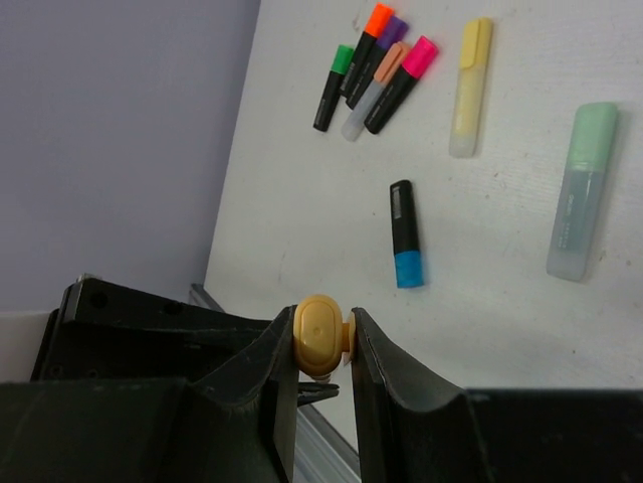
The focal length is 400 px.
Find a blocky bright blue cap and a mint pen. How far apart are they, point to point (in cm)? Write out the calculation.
Blocky bright blue cap: at (409, 276), depth ≈ 36.7 cm
Mint pen: at (595, 123), depth ≈ 25.3 cm
Offset across the image ≈ 14.5 cm
Depth offset = 36.7 − 25.3 = 11.4 cm
Total distance = √(offset across the image² + depth offset²) = √(14.5² + 11.4²) = 18.4 cm
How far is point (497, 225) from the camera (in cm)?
31.8
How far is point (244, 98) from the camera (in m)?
0.716
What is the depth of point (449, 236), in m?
0.353
